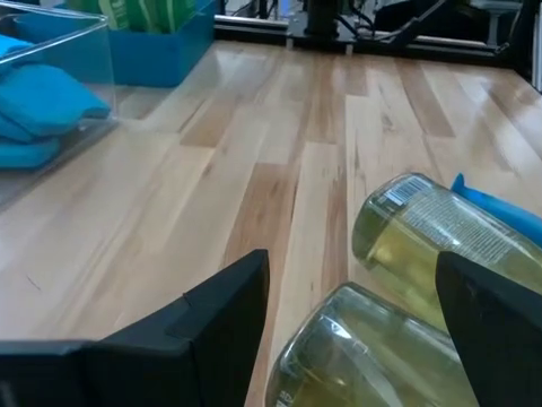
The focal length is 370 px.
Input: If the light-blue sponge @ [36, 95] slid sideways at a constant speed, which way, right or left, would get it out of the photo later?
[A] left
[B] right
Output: B
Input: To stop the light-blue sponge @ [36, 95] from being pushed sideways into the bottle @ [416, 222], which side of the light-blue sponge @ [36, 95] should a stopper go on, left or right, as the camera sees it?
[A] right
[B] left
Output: A
